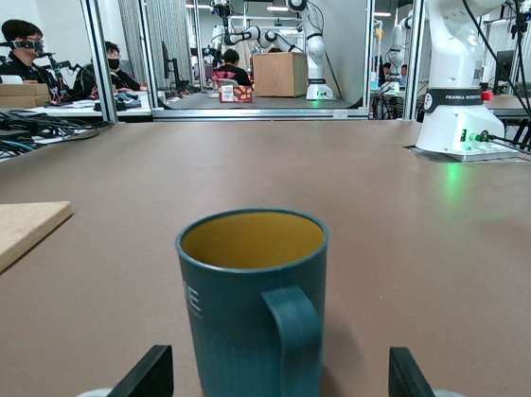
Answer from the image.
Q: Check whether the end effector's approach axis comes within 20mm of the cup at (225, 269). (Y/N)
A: N
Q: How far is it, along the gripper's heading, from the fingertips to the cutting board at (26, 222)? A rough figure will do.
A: Close to 10in.
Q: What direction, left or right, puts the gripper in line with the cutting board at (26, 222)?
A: left
